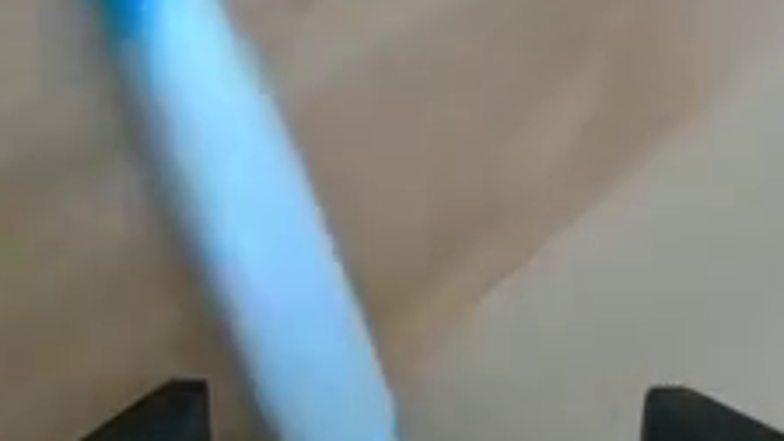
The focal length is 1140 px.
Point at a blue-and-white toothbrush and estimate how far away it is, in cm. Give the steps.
Location: (260, 306)
Opposite edges: (248, 384), (368, 336)
Apparent size = sqrt((368 - 248)^2 + (384 - 336)^2) = 129 px
Actual size: about 1.3 cm
Distance = focal length * actual size / apparent size = 1140 * 1.3 / 129 = 11.5 cm
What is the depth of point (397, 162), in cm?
12.2
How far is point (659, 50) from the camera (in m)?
0.13
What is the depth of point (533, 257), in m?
0.13
